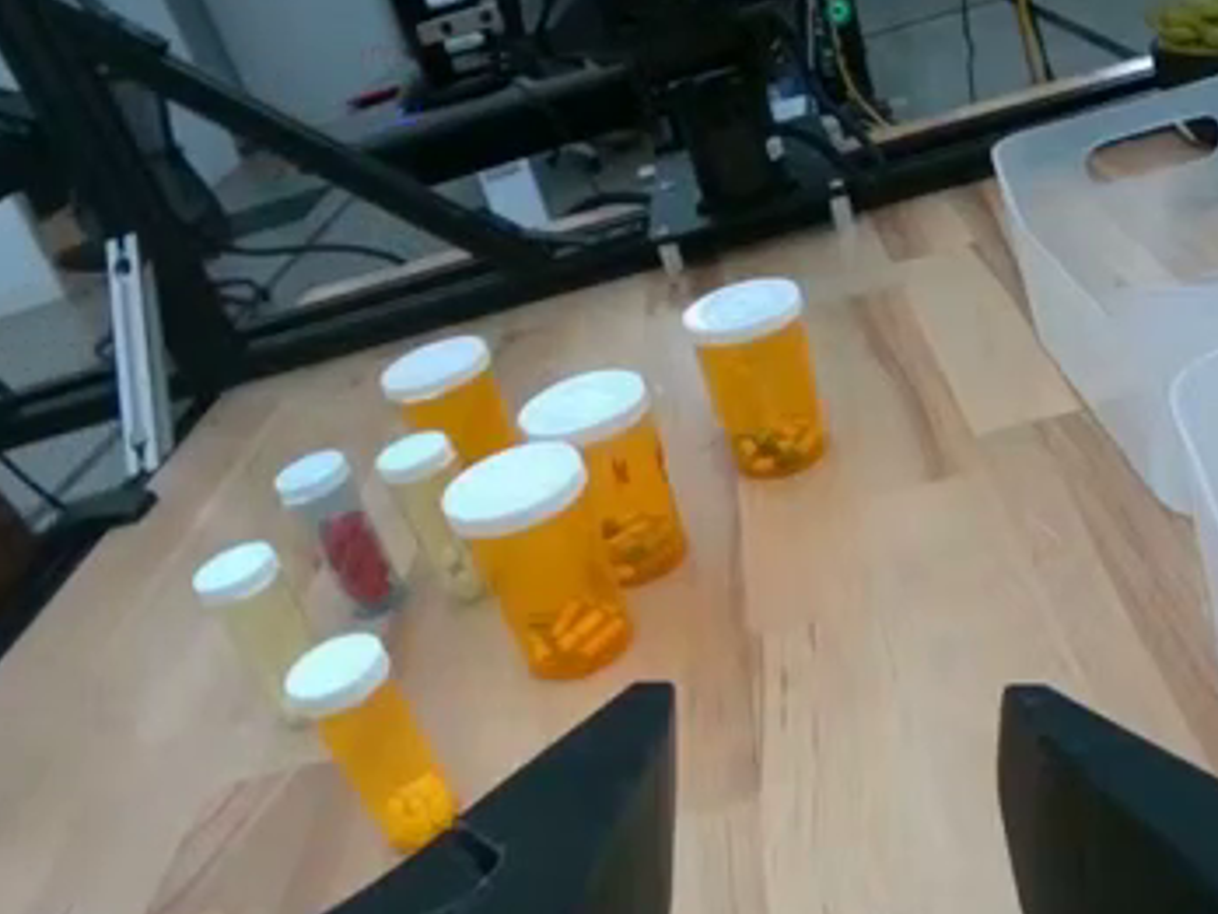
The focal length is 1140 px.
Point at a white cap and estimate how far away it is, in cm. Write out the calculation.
Pixel: (523, 485)
Edges: (450, 517), (579, 462)
Apparent size = √((579 − 450)² + (517 − 462)²) = 140 px
Physical size ≈ 4.3 cm
Distance = focal length × physical size / apparent size = 1140 × 4.3 / 140 = 35.0 cm
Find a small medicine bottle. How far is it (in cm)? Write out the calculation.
Pixel: (593, 407)
Edges: (566, 380), (681, 555)
Apparent size = √((681 − 566)² + (555 − 380)²) = 209 px
Physical size ≈ 7.4 cm
Distance = focal length × physical size / apparent size = 1140 × 7.4 / 209 = 40.4 cm
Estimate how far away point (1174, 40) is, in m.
0.601
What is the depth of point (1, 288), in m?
0.813
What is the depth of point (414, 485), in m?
0.400
